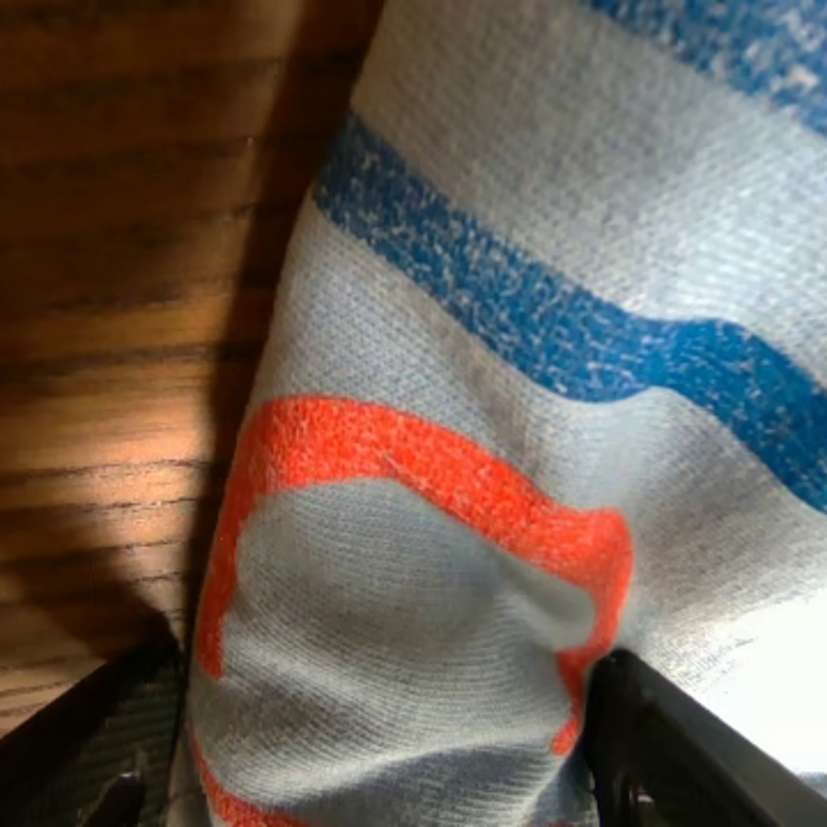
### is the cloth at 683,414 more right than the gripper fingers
yes

